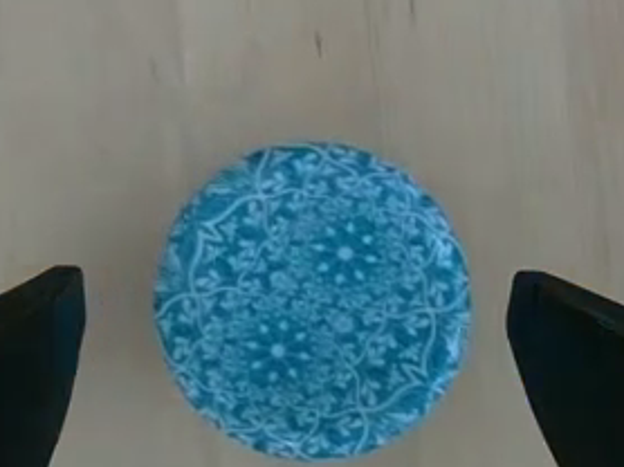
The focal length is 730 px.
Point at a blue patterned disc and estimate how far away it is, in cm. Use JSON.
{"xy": [313, 297], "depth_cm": 14.0}
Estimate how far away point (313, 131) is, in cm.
18.1
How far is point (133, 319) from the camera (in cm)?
18.1
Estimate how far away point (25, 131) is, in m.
0.19
